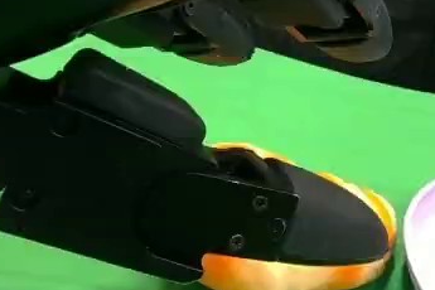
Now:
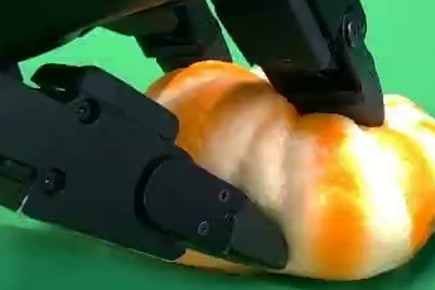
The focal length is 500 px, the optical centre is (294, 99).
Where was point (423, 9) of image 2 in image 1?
[362, 108]
